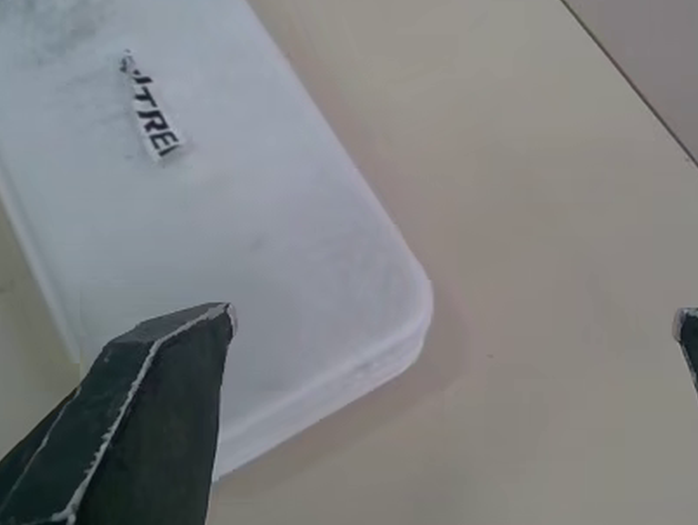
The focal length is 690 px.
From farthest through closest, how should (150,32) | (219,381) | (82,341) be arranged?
(150,32)
(82,341)
(219,381)

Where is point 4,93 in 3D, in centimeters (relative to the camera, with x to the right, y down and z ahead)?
(-9.6, -4.7, 19.8)

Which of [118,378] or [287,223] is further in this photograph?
[287,223]

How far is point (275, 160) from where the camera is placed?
0.189 m

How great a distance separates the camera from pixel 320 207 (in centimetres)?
18.2

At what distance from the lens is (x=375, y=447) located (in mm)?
165

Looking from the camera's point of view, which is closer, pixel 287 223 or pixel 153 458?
pixel 153 458

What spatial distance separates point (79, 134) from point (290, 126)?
2.24 inches

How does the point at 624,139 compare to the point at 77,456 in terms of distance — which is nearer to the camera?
the point at 77,456

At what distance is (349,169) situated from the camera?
19.0 centimetres

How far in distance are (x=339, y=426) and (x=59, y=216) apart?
89 mm

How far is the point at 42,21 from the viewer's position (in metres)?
0.210

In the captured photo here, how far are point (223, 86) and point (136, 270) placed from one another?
0.061m

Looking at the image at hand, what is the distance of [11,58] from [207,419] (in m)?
0.159

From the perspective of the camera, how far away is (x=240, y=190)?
0.184m

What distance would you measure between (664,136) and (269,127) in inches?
5.58

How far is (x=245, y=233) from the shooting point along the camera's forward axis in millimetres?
178

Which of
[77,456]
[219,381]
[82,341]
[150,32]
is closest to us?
[77,456]

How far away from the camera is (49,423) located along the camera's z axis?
6.7cm

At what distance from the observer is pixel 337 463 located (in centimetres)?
16.3

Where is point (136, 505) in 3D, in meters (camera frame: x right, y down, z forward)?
(-0.020, 0.023, 0.067)

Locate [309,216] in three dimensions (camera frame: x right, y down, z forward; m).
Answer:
(-0.010, -0.012, 0.181)
